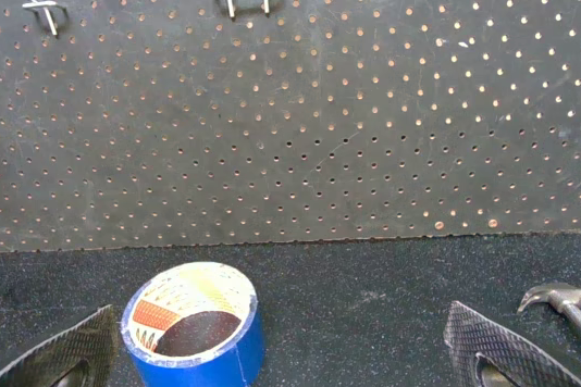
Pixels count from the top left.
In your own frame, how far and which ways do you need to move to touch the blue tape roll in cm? left by 4.1, down by 12.7, forward by 7.2
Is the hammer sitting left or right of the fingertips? right
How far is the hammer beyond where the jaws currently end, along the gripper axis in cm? 13.3
